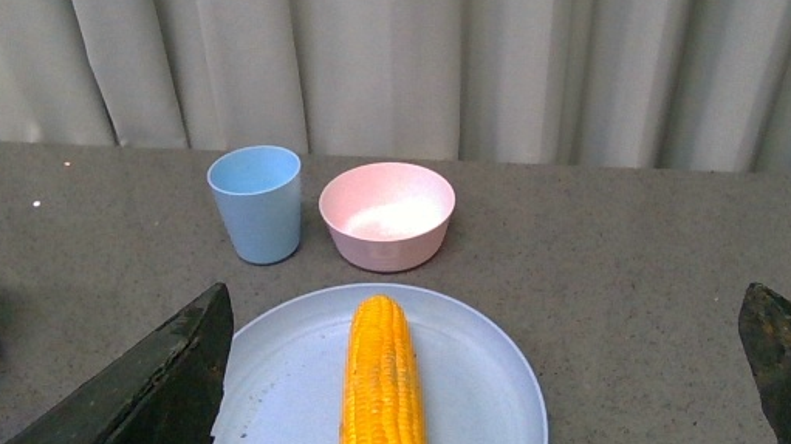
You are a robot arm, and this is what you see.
Along the approach axis, how far is the cup at (x=259, y=198) ahead of the jaws?
A) 0.340 meters B) 0.093 meters C) 0.178 meters
A)
How far laterally do the gripper fingers have to travel to be aligned with the cup at (x=259, y=198)?
A) left 0.142 meters B) right 0.142 meters
A)
